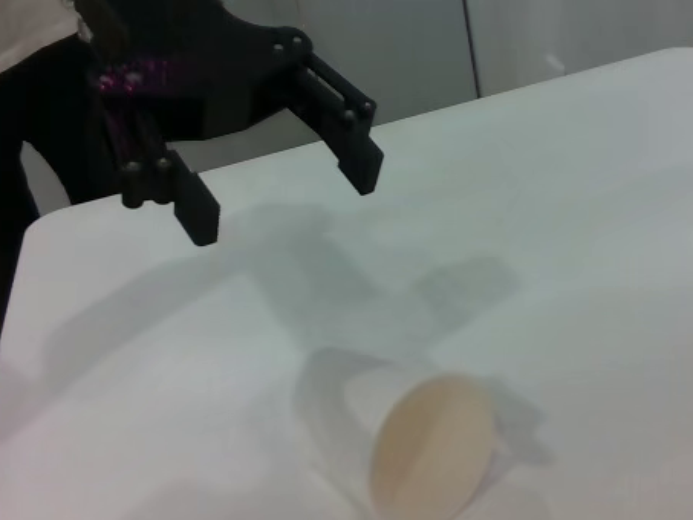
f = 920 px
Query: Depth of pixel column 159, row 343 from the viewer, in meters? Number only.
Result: 0.598
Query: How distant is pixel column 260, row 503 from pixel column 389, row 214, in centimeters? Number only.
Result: 27.4
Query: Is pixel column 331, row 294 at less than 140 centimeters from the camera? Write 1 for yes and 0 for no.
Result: 1
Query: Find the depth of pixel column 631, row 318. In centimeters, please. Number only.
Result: 52.7
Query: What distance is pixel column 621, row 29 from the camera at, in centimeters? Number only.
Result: 102.5
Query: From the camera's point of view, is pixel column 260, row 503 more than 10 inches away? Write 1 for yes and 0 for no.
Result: 1
